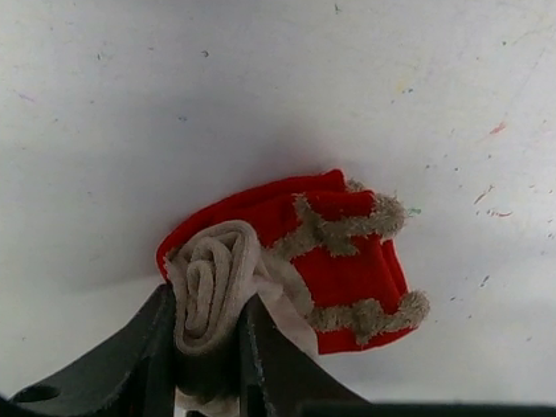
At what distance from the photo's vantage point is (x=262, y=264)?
0.158 m

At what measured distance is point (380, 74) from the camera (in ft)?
0.492

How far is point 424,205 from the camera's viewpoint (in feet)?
0.619

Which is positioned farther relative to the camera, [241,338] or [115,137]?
[115,137]

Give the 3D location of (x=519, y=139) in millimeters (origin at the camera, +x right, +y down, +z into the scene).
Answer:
(83, -24, 188)

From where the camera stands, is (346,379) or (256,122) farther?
(346,379)

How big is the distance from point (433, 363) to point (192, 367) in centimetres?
16.4

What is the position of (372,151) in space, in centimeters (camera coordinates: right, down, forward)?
(2.9, -1.7, 16.5)

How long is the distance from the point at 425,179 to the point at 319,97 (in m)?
0.056

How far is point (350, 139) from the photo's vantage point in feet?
0.520

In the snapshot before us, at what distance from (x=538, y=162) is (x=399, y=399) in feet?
0.446

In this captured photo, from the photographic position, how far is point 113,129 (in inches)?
5.00

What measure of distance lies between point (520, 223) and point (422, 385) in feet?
0.328

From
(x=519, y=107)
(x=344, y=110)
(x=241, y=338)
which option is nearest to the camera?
(x=241, y=338)

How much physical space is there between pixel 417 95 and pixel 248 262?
7.1 cm

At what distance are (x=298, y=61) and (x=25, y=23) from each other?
6.6cm

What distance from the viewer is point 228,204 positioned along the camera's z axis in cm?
15.2

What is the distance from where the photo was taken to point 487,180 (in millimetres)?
194

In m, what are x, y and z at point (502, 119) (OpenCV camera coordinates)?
(0.074, -0.029, 0.179)

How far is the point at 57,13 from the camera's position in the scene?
0.108 m

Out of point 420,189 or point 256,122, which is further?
point 420,189

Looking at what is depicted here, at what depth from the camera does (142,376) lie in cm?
8.2

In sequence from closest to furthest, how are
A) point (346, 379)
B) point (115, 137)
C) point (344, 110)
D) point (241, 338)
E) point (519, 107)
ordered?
1. point (241, 338)
2. point (115, 137)
3. point (344, 110)
4. point (519, 107)
5. point (346, 379)
